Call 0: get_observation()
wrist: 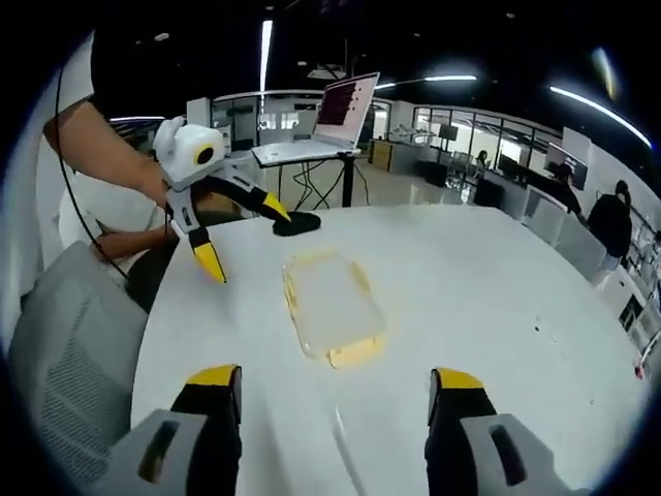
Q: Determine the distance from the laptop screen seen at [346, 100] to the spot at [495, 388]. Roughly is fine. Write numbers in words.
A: Seventy-five centimetres.
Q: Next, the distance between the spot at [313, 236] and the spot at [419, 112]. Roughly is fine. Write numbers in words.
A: Six hundred thirty-one centimetres.
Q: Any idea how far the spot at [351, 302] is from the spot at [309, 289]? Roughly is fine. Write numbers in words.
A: Six centimetres.
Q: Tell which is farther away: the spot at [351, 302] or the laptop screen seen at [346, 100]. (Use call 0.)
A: The laptop screen seen at [346, 100].
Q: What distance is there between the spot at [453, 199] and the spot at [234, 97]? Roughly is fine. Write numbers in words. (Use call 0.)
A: Five hundred thirty-eight centimetres.
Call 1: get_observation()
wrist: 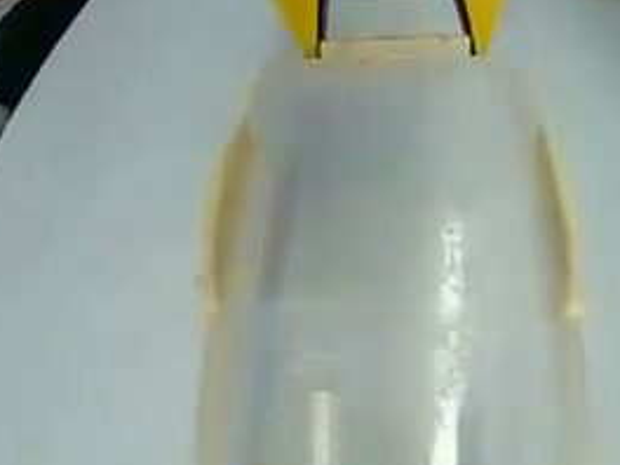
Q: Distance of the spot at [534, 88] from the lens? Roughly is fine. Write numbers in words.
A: Thirty-six centimetres.
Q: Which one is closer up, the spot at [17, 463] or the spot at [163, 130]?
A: The spot at [17, 463].
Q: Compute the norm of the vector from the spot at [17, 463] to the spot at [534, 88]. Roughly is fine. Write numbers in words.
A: Forty-four centimetres.
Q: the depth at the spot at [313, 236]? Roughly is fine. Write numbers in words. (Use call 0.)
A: Forty-four centimetres.
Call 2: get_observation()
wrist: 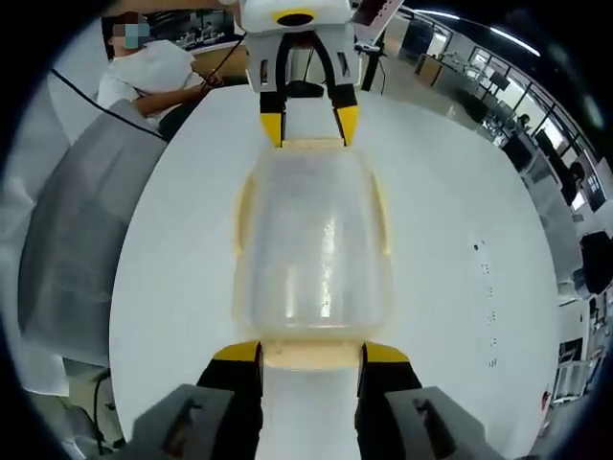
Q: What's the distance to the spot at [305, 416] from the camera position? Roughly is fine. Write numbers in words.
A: Sixteen centimetres.
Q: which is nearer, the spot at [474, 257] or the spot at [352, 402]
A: The spot at [352, 402].
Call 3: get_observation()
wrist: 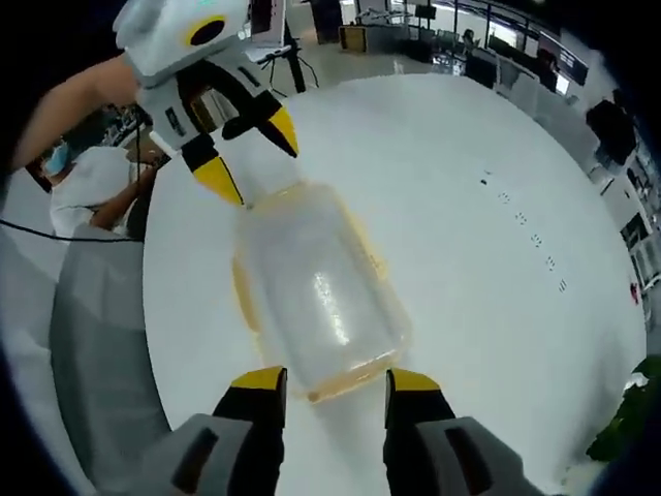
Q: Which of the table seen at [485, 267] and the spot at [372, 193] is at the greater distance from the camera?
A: The spot at [372, 193].
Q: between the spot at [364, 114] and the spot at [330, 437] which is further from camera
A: The spot at [364, 114].
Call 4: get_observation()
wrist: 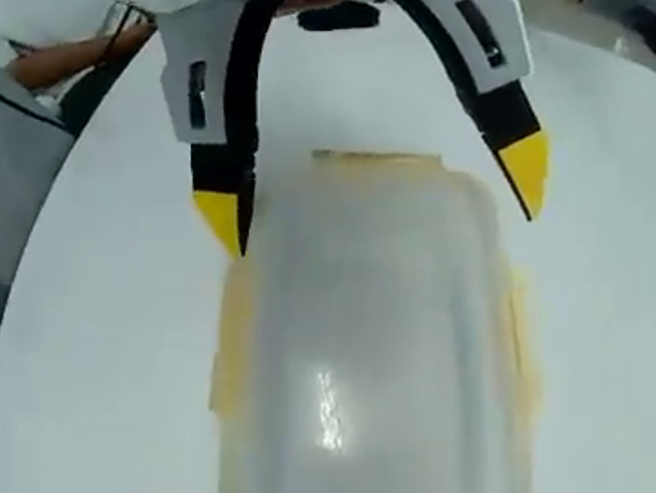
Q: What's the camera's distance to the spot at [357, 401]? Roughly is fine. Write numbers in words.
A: Nineteen centimetres.
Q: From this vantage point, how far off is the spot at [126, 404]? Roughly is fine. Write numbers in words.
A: Nineteen centimetres.
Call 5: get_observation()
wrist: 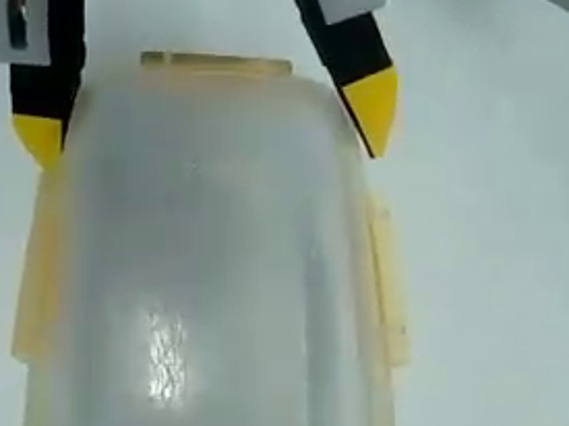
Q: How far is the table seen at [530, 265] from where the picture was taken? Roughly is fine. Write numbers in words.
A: Twenty-six centimetres.
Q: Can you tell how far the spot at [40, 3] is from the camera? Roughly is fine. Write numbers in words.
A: Eleven centimetres.
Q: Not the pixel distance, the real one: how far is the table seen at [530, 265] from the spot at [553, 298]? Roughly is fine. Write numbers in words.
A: Three centimetres.
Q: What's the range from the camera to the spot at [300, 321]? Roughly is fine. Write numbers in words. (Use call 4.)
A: Twenty-one centimetres.
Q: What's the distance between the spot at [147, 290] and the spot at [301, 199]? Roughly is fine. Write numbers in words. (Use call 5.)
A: Six centimetres.
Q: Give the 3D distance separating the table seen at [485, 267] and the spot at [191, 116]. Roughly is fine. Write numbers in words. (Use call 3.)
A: Thirty-three centimetres.
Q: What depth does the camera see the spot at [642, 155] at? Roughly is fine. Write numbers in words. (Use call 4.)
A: Thirty-one centimetres.
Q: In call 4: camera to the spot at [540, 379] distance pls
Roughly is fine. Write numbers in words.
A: Nineteen centimetres.
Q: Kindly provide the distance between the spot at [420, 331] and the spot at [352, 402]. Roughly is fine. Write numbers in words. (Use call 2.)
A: Twelve centimetres.
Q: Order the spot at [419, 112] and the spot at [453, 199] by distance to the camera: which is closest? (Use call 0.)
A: The spot at [453, 199].
